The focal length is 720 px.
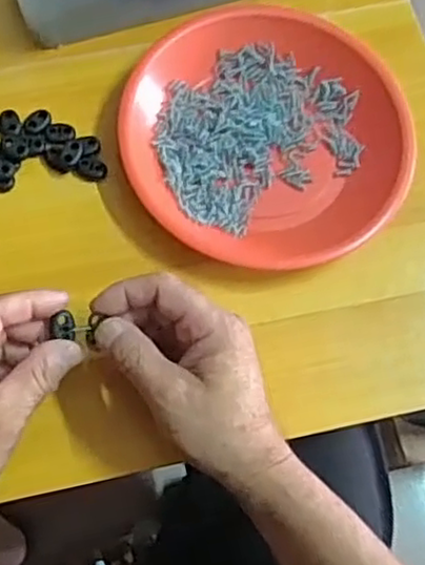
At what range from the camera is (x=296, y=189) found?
0.510m

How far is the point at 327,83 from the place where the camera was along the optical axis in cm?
53.2

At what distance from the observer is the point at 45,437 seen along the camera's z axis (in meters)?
0.435

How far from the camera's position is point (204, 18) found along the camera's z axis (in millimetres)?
519

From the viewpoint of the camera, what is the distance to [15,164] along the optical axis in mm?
484

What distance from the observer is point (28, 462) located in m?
0.426

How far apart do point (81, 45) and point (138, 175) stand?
0.453ft

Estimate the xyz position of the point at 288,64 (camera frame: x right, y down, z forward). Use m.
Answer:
(0.054, -0.159, 0.537)

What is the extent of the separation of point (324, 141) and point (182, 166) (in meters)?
0.106

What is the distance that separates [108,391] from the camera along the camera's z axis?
0.455 metres

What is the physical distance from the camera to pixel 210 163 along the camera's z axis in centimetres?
50.1

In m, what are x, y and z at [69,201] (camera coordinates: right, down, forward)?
(-0.098, -0.056, 0.488)

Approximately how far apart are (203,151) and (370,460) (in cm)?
25.1

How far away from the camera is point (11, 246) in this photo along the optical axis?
47.6 cm

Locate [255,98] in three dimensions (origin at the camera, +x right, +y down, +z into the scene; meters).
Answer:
(0.029, -0.131, 0.521)

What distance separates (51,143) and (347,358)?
1.038 ft

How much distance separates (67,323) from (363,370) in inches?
12.34

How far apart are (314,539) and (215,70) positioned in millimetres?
322
